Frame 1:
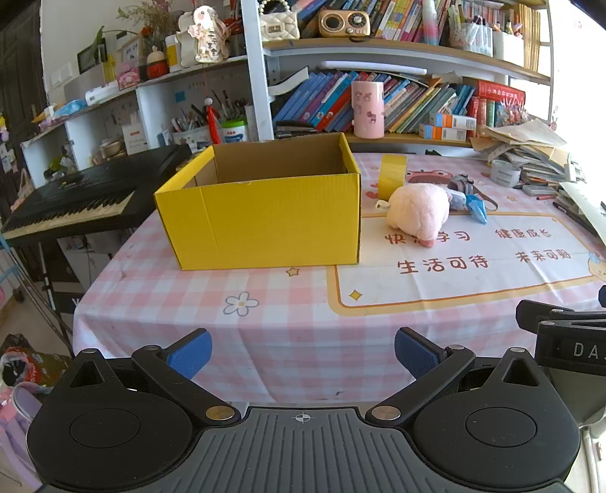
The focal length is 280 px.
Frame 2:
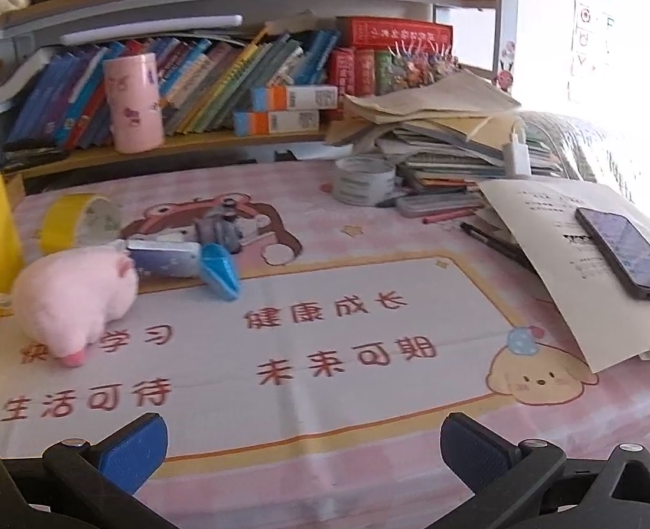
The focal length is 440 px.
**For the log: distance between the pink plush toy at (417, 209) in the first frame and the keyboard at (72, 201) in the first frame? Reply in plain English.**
Estimated: 35.6 in.

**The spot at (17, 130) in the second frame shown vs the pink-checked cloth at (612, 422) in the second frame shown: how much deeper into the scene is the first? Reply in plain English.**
14.9 in farther.

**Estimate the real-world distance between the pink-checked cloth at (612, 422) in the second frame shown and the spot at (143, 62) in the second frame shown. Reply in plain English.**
I get 28.9 in.

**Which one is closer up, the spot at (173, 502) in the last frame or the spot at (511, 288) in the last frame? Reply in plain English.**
The spot at (173, 502) in the last frame, I think.

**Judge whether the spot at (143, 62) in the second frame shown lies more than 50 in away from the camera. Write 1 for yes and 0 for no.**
0

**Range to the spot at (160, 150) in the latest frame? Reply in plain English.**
The depth is 26.6 in.

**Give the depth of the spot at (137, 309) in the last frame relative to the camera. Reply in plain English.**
The spot at (137, 309) in the last frame sits about 13.9 in away.

